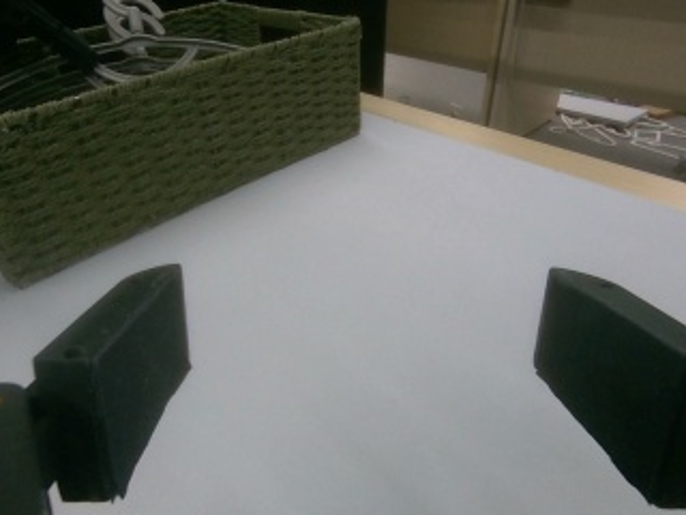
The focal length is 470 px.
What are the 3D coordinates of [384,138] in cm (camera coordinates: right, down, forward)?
(4.6, -13.4, 52.7)

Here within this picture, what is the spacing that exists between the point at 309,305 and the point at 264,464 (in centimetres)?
11.3

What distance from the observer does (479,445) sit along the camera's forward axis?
9.14 inches

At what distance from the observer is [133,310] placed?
0.246ft

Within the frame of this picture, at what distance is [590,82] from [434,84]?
0.851 meters

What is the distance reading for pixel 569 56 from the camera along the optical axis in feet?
5.142

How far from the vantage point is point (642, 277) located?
327mm

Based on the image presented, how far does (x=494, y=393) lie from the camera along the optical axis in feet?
0.839

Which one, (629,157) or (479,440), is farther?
(629,157)

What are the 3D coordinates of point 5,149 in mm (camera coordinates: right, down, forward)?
(-221, -71, 291)

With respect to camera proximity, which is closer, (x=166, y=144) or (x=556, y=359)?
(x=556, y=359)

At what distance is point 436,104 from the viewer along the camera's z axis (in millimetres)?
2341

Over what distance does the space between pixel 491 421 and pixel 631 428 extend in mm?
177

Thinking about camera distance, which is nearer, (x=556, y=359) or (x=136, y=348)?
(x=136, y=348)

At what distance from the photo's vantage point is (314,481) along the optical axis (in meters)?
0.219

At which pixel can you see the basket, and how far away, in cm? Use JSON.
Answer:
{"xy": [163, 138], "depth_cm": 36.8}

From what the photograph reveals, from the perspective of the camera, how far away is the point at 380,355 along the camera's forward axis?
0.279m

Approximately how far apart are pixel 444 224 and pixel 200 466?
0.844 ft
